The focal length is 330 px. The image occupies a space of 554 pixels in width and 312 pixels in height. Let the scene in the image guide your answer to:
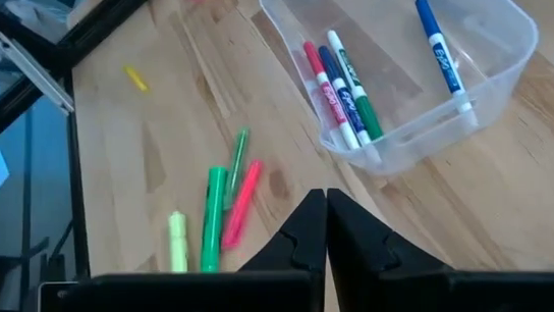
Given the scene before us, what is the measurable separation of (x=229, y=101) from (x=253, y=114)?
1.67 inches

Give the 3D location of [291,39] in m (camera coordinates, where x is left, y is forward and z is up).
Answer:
(-0.017, 0.370, 0.132)

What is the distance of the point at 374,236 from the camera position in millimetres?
71

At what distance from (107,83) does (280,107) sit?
1.101ft

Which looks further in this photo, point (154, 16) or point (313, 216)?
point (154, 16)

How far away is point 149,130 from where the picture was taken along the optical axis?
17.14 inches

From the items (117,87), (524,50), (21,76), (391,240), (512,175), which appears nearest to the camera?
(391,240)

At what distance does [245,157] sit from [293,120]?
2.45 inches

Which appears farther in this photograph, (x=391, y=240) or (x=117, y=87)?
(x=117, y=87)

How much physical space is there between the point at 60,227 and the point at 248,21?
14.02 inches

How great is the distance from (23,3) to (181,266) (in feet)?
4.677

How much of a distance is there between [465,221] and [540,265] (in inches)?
1.88

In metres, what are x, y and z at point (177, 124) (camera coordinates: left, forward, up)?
(0.121, 0.413, 0.038)

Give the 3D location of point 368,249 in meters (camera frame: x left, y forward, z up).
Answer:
(-0.018, 0.065, -0.019)

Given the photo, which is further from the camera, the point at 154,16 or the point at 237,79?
the point at 154,16

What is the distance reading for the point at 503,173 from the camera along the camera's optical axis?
8.81 inches

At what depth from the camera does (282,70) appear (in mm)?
360

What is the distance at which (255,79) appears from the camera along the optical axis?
376mm

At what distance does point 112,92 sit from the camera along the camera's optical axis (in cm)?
51.3

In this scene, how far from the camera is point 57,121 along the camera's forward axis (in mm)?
559

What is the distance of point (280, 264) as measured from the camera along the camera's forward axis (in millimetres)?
61

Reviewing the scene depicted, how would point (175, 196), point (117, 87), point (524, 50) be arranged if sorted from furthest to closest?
point (117, 87) > point (175, 196) > point (524, 50)

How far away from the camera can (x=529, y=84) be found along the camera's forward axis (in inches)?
9.22
